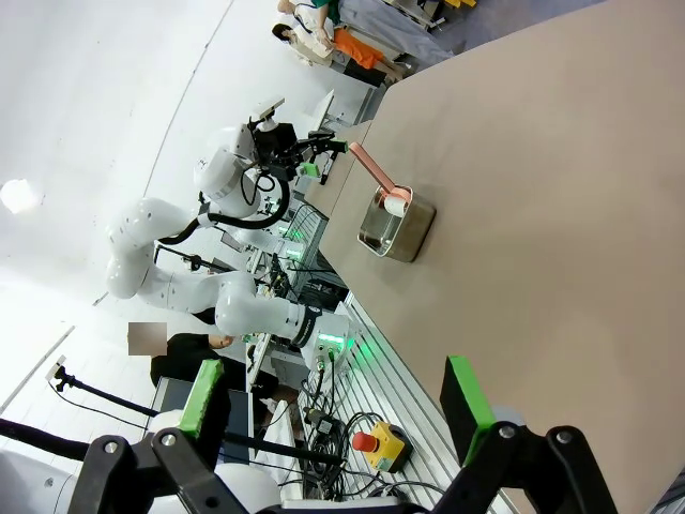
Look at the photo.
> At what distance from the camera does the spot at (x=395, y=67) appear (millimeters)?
3711
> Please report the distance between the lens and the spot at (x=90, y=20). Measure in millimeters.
2978
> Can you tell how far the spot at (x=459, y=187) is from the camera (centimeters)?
59.2
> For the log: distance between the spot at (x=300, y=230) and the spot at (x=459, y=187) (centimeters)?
212.1
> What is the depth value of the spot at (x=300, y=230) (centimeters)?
265.6
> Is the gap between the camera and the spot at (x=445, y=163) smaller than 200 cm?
yes
